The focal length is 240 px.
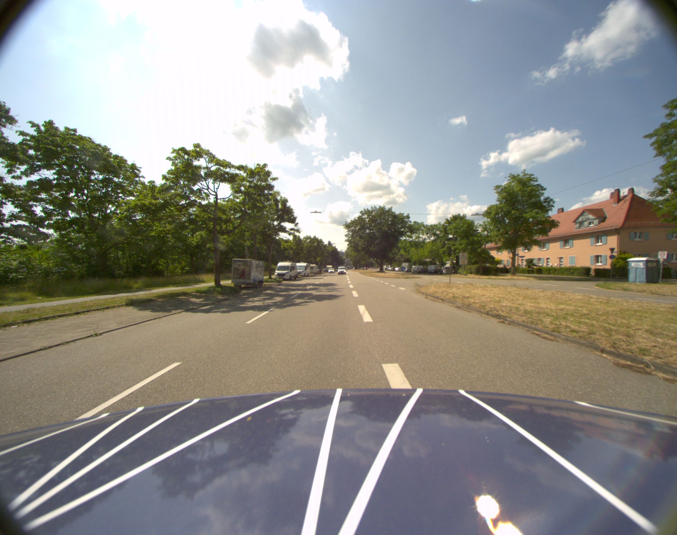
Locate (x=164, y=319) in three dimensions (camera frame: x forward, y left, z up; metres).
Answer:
(8.54, 6.30, -1.78)

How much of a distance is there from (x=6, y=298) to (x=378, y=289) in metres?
20.1

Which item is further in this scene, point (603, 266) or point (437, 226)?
point (437, 226)

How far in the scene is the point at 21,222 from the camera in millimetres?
14098

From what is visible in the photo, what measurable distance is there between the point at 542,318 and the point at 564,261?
144 ft

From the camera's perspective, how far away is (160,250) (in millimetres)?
26356

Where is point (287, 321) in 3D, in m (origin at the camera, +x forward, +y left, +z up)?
(7.65, 1.66, -1.66)

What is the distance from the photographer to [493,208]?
32.2 meters

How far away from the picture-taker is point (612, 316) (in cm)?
701

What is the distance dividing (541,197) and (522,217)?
7.32 meters

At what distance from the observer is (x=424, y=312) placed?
9.06 meters

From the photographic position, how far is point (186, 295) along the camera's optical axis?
14253mm

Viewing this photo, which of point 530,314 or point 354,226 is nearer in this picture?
point 530,314

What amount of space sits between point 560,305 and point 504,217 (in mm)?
27363

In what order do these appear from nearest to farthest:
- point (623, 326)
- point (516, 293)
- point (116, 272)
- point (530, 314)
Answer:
point (623, 326) → point (530, 314) → point (516, 293) → point (116, 272)

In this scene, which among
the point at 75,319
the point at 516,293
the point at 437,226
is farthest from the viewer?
the point at 437,226

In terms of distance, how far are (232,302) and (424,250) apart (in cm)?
6517

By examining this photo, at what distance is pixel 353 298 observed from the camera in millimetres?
13463

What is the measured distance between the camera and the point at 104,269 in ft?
80.2

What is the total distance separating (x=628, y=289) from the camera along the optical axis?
1777 cm

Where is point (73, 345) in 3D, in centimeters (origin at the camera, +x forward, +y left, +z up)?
(567, 635, -180)

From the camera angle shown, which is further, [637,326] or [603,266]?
[603,266]

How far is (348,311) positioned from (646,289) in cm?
2372
